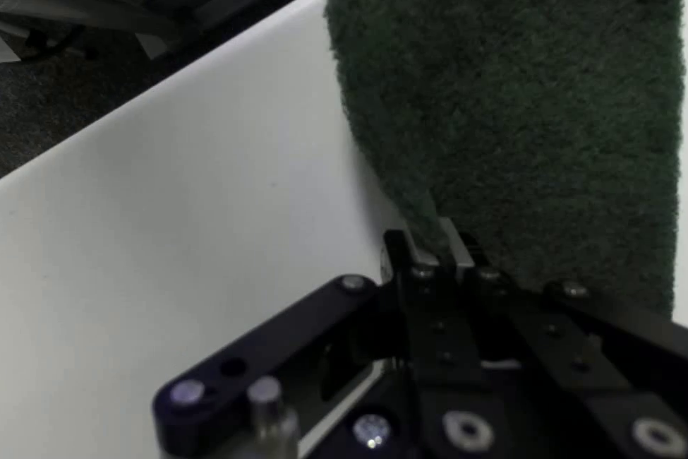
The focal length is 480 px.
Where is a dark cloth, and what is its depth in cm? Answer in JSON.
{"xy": [521, 126], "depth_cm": 15.5}
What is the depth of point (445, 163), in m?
0.162
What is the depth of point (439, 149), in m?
0.161
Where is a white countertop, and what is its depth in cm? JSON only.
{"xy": [140, 218], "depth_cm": 17.0}
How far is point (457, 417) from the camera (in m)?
0.072
